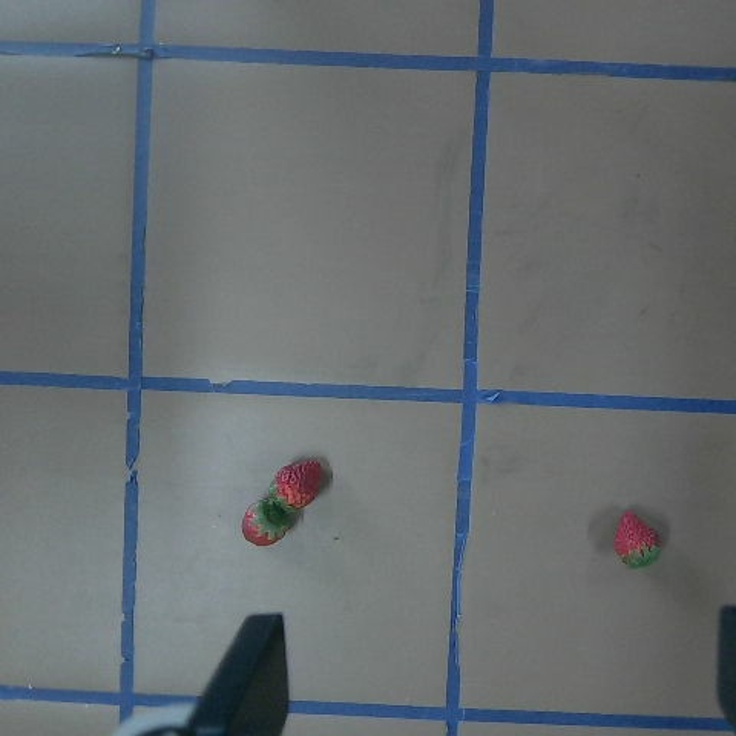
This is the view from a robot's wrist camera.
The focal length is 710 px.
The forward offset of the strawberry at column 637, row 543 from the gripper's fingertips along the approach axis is 32.6 centimetres.
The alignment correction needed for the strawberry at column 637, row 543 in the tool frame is 11.8 centimetres to the right and 9.7 centimetres down.
